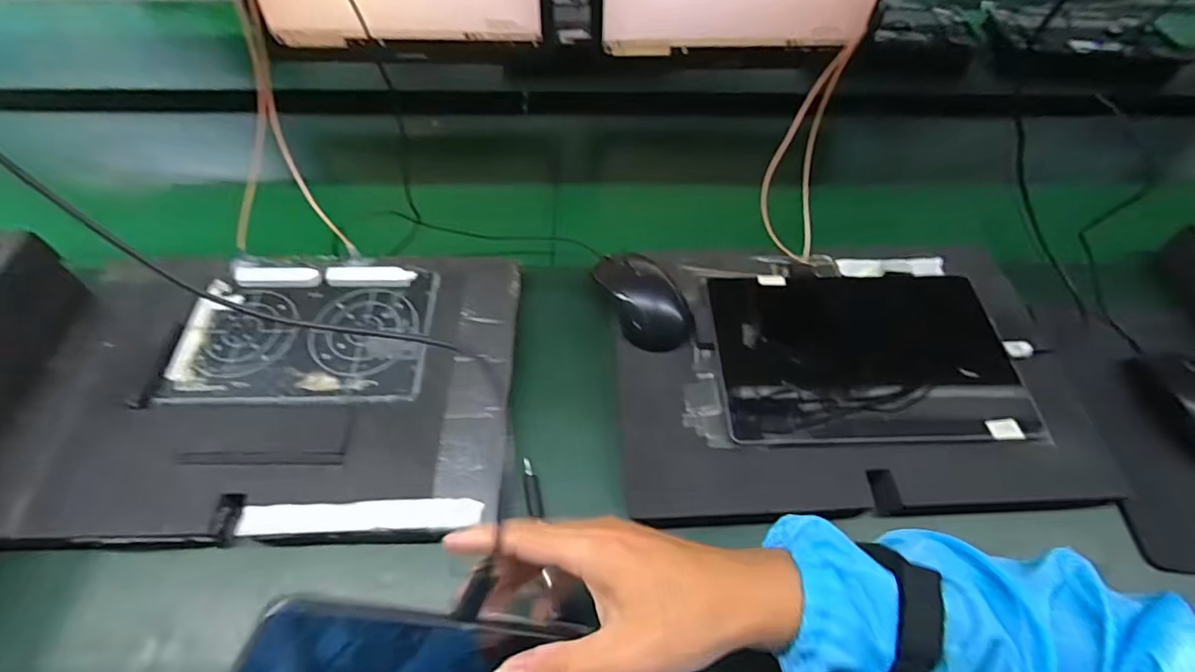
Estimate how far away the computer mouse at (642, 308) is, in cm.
52.3
